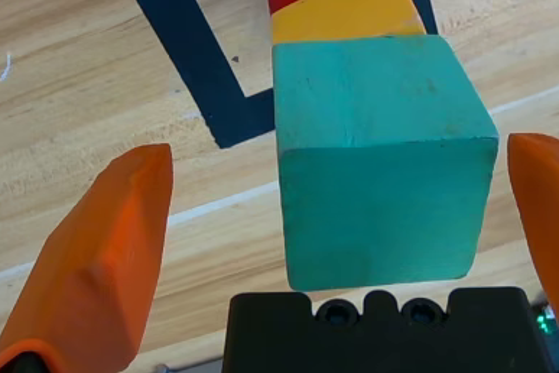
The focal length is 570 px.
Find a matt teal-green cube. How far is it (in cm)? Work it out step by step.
Position in the image: (386, 132)
Opposite edges: (279, 168), (496, 153)
Span in pixels = √((496 − 279)² + (168 − 153)²) = 218 px
True span ≈ 4.6 cm
Depth = focal length × true span / span in pixels = 570 × 4.6 / 218 = 12.0 cm
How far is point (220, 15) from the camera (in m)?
0.213
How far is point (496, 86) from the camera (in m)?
0.243
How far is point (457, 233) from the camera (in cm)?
13.4
